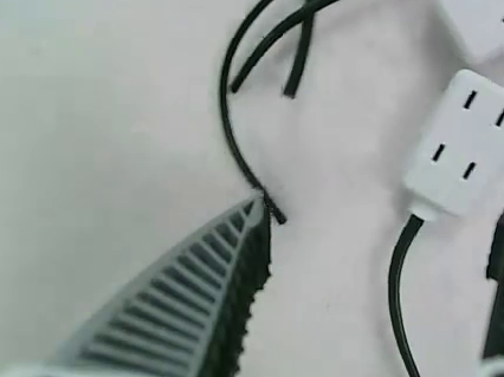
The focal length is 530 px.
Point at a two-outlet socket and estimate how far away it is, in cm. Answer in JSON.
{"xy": [467, 142], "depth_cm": 19.3}
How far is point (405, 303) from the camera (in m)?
0.210
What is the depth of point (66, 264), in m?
0.251
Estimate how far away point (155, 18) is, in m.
0.237
